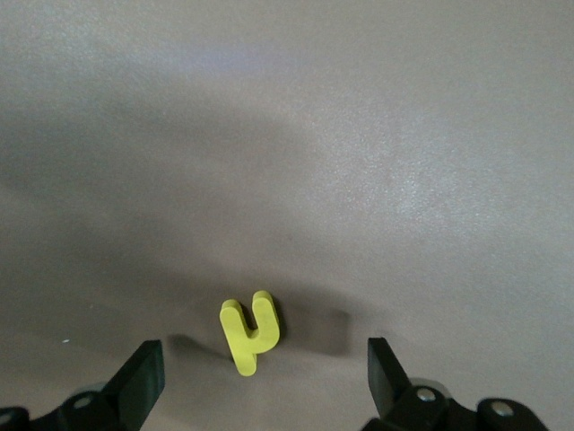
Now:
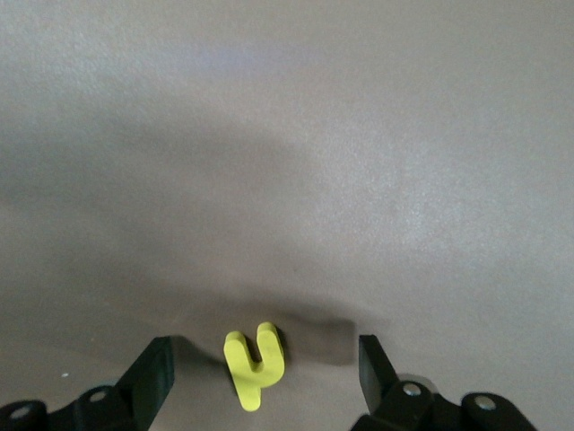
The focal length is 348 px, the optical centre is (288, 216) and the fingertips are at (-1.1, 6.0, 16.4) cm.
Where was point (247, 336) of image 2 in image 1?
[242, 304]
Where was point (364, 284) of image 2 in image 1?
[359, 253]
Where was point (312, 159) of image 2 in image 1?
[307, 127]
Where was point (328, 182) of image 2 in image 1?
[323, 150]
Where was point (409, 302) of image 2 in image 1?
[403, 271]
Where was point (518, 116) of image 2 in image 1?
[517, 82]
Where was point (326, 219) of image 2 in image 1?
[320, 188]
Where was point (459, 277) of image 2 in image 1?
[453, 246]
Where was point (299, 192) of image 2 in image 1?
[294, 161]
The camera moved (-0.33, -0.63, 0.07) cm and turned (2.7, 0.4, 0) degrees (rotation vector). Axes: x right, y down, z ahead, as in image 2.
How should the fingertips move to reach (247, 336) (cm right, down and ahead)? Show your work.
Same point in image 1: (242, 304)
Lens distortion: small
Corrected for the turn = (242, 304) rotated by (-2.7, -0.4, 0) degrees = (239, 322)
Parallax in y = 322 - 336 = -14 px
Pixels from centre = 322 - 216 = 106 px
Depth = (focal length · move down - pixels from centre · move ahead) / parallax = (348 · (-0.63) - 106 · 0.07) / (-14) = (-219.24 - 7.42) / (-14) = -226.66 / (-14) = 16.2 cm
Right of the camera = (x - centre x) · depth / focal length = (247 - 288) · 16.2 / 348 = -1.9 cm
Down from the camera = (y - centre y) · depth / focal length = (336 - 216) · 16.2 / 348 = 5.6 cm
From the fingertips = (right, down, depth) - fingertips = (-1.9, 5.6, 16.2) - (-1.1, 6.0, 16.4) = (-0.8, -0.4, -0.2) cm
Between the fingers? yes
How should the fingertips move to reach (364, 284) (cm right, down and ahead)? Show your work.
Same point in image 1: (359, 253)
Lens distortion: small
Corrected for the turn = (359, 253) rotated by (-2.7, -0.4, 0) degrees = (357, 270)
Parallax in y = 270 - 284 = -14 px
Pixels from centre = 270 - 216 = 54 px
Depth = (focal length · move down - pixels from centre · move ahead) / parallax = (348 · (-0.63) - 54 · 0.07) / (-14) = (-219.24 - 3.78) / (-14) = -223.02 / (-14) = 15.9 cm
Right of the camera = (x - centre x) · depth / focal length = (364 - 288) · 15.9 / 348 = 3.5 cm
Down from the camera = (y - centre y) · depth / focal length = (284 - 216) · 15.9 / 348 = 3.1 cm
From the fingertips = (right, down, depth) - fingertips = (3.5, 3.1, 15.9) - (-1.1, 6.0, 16.4) = (4.6, -2.9, -0.5) cm
Between the fingers? no
